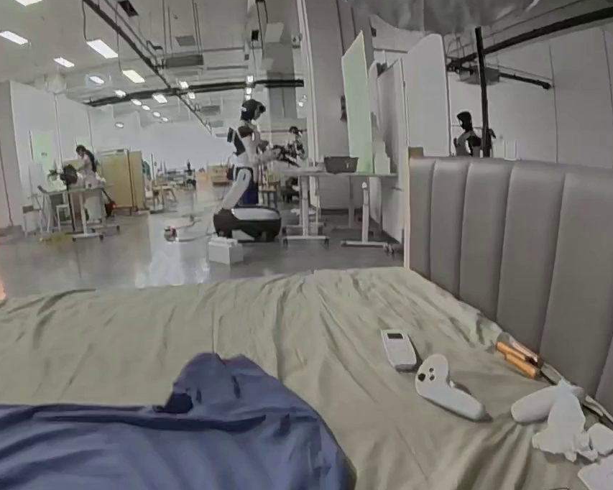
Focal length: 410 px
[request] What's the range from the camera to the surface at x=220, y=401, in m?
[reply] around 0.531 meters
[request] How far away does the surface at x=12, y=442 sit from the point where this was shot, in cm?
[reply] around 39.0 centimeters
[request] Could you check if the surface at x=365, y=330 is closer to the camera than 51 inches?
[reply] yes
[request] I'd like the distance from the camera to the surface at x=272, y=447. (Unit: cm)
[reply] around 44.9 centimeters
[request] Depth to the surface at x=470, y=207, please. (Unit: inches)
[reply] around 36.8 inches
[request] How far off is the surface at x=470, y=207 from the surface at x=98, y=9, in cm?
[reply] around 664.2 centimeters
